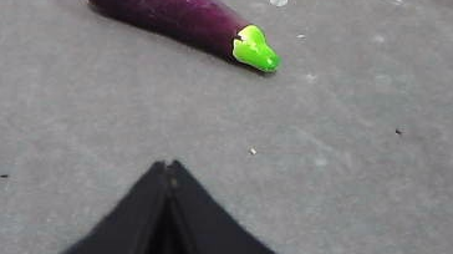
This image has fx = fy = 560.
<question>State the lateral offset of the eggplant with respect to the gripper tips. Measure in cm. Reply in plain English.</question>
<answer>Centering the tool tip on the eggplant calls for a sideways translation of 0.6cm right.</answer>
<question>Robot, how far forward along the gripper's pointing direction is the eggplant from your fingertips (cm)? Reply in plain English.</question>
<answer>Looking down the gripper's axis, the fingertips are behind the eggplant by 27.0cm.</answer>
